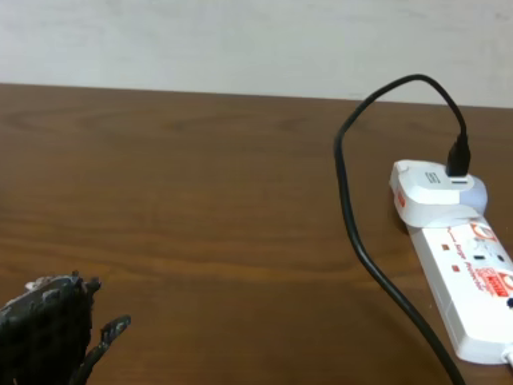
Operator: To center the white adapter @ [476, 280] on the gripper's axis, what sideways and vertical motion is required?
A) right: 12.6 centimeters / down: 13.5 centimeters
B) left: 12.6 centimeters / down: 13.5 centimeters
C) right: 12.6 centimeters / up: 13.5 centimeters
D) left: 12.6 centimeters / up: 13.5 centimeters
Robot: A) right: 12.6 centimeters / down: 13.5 centimeters
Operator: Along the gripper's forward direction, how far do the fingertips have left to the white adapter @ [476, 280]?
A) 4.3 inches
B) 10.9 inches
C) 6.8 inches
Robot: C) 6.8 inches
